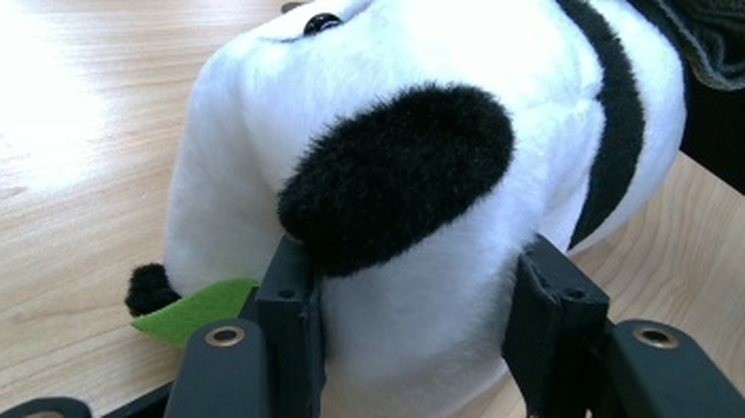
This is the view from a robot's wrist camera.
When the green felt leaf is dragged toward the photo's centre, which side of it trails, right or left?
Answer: Left
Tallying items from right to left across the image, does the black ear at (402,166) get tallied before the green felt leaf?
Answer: Yes
